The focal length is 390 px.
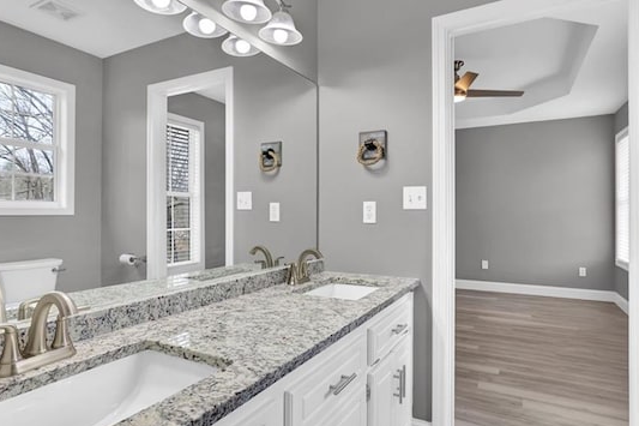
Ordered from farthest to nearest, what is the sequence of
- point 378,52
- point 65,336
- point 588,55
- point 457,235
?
point 457,235 > point 588,55 > point 378,52 > point 65,336

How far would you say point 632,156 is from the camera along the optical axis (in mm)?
1693

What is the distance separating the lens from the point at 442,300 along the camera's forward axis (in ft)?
6.74

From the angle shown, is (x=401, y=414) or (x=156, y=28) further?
(x=401, y=414)

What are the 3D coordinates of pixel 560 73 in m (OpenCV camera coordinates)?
(2.70, -1.56, 4.40)

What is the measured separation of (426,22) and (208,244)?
64.0 inches

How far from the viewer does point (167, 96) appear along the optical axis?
4.76 ft

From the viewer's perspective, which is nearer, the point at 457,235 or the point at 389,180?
the point at 389,180

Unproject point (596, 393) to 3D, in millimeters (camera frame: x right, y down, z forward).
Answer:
(1869, 1214, 2688)

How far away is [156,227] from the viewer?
4.65ft

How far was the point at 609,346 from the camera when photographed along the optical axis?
3.63 m

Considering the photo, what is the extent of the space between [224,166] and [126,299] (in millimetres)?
755

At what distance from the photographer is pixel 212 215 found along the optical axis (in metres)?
1.71

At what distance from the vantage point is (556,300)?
5388 millimetres

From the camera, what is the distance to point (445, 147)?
2.04 metres

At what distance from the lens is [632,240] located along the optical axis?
171cm

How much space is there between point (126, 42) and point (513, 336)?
13.2 feet

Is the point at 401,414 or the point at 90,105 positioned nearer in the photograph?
the point at 90,105

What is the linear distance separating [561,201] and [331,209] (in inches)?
184

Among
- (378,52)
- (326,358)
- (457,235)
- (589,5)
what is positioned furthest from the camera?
(457,235)

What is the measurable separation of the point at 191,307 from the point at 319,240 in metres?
1.08

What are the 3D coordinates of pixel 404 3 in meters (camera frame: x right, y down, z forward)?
(0.47, -1.17, 2.17)

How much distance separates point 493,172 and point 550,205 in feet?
3.05
